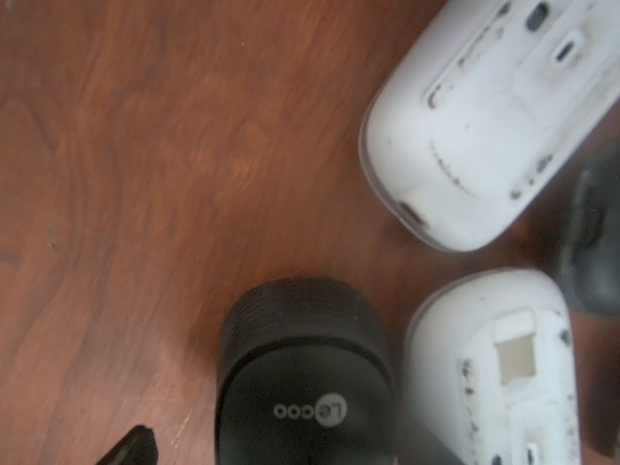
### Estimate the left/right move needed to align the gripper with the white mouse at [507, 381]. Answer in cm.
Should be 6.9 centimeters to the right.

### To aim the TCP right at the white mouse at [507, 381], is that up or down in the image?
Up.

